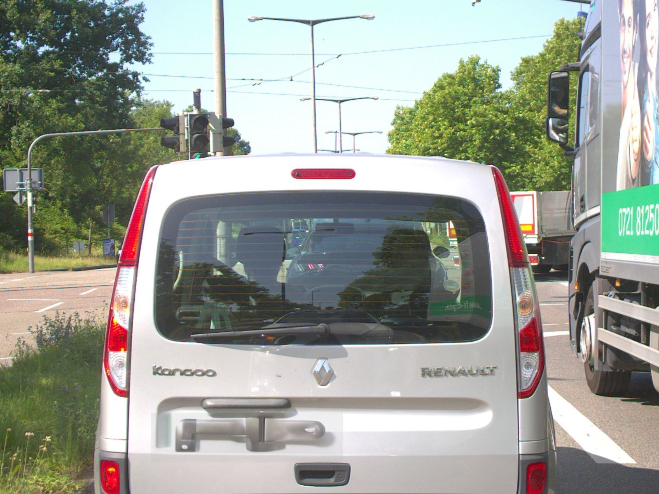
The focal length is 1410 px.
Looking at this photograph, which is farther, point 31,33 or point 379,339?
point 31,33

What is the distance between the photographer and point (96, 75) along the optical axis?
79762mm

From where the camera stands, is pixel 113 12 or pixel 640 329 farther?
pixel 113 12

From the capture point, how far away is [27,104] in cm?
7162

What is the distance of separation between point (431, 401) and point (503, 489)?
0.40 meters

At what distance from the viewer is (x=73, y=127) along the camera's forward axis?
67207 millimetres

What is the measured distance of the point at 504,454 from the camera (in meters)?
5.01

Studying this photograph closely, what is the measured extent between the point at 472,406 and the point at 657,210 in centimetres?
508

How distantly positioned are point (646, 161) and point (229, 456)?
5.80m

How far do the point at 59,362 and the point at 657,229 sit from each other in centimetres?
555

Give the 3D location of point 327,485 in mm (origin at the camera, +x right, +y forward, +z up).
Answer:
(-8, 4967, -834)

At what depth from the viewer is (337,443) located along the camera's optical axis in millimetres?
4958

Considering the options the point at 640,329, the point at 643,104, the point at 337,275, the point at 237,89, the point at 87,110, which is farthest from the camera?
the point at 87,110

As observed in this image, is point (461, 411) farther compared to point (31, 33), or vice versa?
point (31, 33)

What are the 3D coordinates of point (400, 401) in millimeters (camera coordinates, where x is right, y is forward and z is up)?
(250, 4973, -542)

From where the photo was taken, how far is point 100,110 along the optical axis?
69.7 m

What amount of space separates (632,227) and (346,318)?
612cm

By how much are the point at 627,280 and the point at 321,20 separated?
49544mm

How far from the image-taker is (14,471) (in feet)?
24.0

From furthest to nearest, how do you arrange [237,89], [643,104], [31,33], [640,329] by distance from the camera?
[31,33], [237,89], [640,329], [643,104]

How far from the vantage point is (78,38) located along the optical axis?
73.4 metres

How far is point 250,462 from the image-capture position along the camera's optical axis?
5.13 metres

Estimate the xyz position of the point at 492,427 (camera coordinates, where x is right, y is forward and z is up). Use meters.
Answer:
(0.58, 5.02, -0.64)
